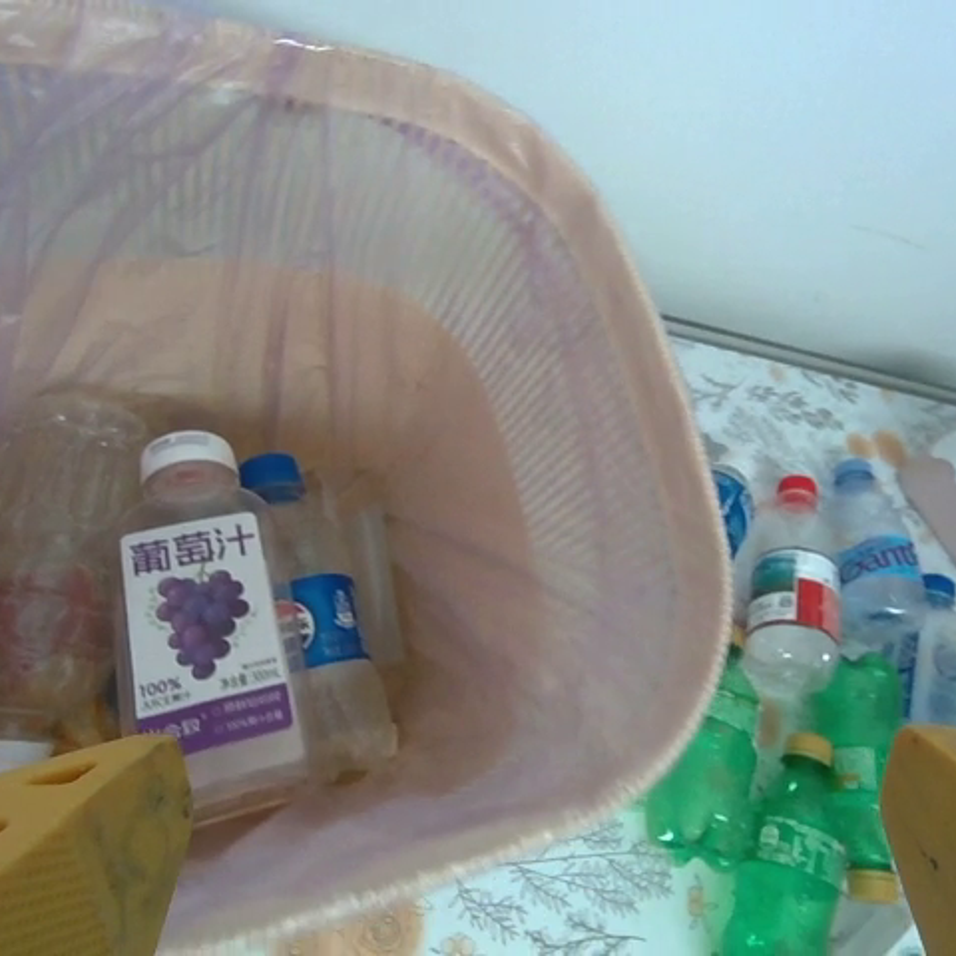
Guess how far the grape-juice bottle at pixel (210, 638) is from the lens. 297 millimetres
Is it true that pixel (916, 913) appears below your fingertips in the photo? yes
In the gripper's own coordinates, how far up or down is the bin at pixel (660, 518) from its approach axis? 45 millimetres down
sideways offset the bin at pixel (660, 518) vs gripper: 40 millimetres to the right
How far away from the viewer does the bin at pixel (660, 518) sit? 245 millimetres
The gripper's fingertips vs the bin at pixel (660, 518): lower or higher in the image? lower
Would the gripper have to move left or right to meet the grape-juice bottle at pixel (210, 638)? left
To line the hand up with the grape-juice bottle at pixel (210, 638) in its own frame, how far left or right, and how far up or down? 121 millimetres to the left / 110 millimetres down
